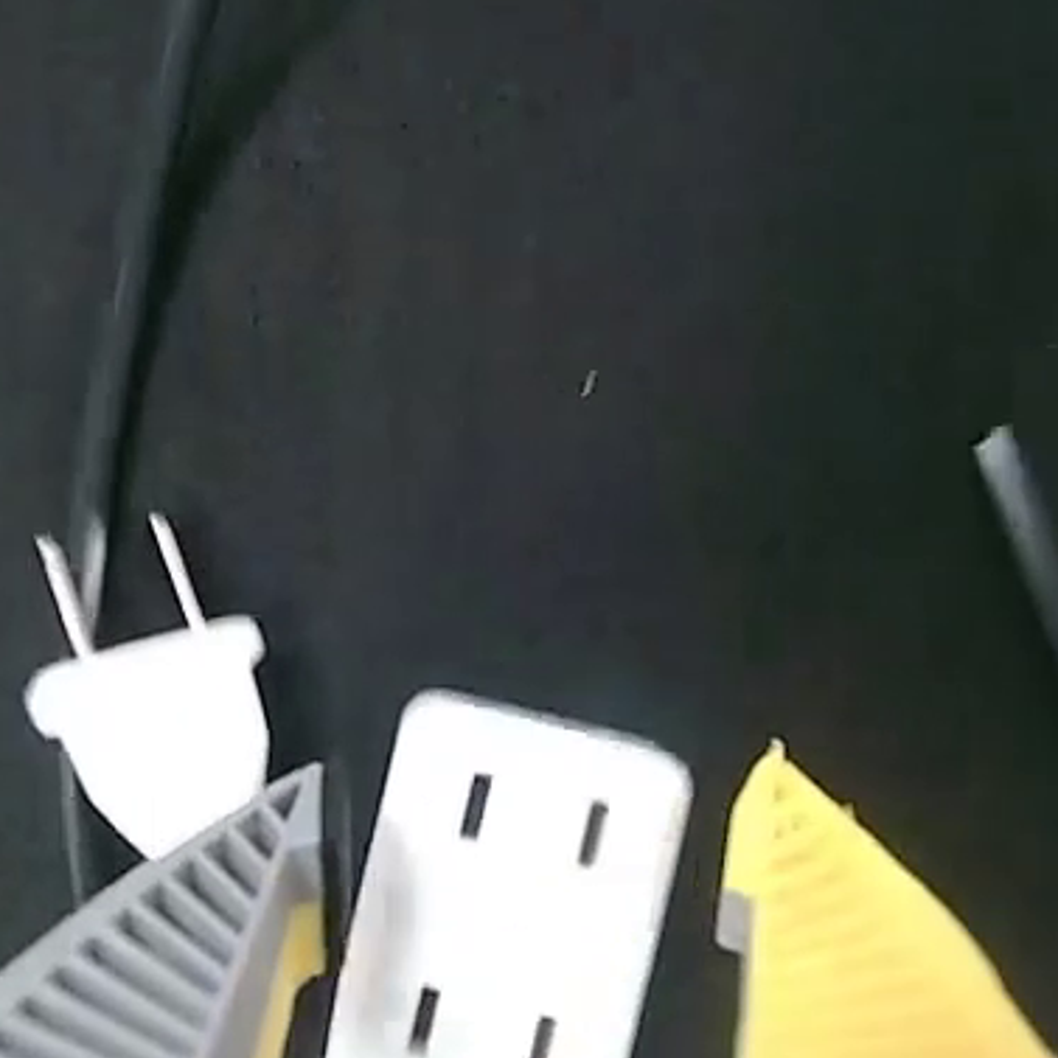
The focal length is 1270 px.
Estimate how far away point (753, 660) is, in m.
0.14
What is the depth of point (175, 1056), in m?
0.09
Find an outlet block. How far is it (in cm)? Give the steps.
Pixel: (500, 972)
Edge pixels: (346, 954), (638, 1024)
Size in the image = √((638 − 346)² + (1024 − 954)²) = 300 px
Physical size ≈ 3.2 cm
Depth = focal length × physical size / size in the image = 1270 × 3.2 / 300 = 13.5 cm
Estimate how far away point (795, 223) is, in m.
0.14
